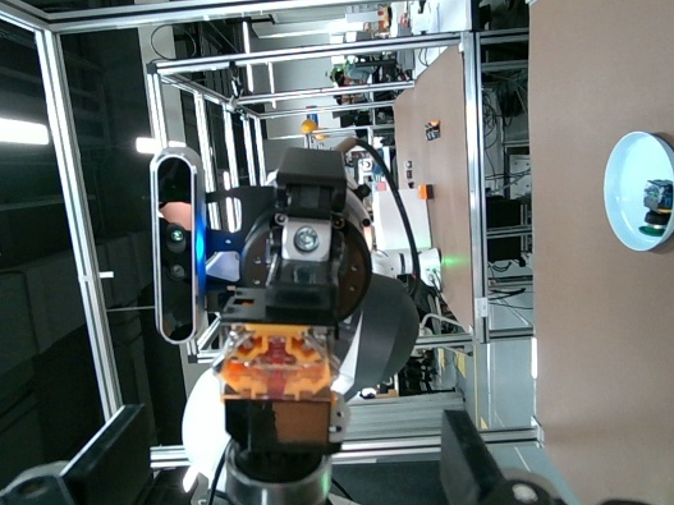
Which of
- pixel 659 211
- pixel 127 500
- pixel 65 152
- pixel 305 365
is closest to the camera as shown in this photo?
pixel 127 500

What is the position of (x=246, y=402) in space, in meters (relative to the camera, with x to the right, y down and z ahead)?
(-0.032, 0.052, 0.175)

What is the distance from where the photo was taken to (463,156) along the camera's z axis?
193.6cm

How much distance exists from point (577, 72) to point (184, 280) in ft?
3.096

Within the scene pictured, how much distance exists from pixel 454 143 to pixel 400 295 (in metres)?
1.759

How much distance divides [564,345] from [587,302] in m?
0.172

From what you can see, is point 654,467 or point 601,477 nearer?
point 654,467

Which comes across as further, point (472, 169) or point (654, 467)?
point (472, 169)

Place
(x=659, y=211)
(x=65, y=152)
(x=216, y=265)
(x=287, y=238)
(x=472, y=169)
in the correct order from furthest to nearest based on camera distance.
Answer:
(x=472, y=169) → (x=65, y=152) → (x=659, y=211) → (x=216, y=265) → (x=287, y=238)

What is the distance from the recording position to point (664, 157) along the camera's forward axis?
0.705 meters

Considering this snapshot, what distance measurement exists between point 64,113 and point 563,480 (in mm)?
1502

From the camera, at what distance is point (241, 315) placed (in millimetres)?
186

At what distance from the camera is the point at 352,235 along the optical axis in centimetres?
28.7

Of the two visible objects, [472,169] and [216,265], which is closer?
[216,265]

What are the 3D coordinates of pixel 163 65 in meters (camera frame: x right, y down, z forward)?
(-0.665, -0.714, 1.857)

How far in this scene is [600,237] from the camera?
92.9cm

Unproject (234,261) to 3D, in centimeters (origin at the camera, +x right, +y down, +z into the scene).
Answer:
(-6.1, 0.5, 29.4)

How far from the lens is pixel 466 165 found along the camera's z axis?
1903 mm

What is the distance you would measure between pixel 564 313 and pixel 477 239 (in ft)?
2.633

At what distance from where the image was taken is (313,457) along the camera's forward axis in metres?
0.185

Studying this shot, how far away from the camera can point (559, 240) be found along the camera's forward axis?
1.111 m

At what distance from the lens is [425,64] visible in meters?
2.581

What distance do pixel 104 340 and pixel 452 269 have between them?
5.004 ft
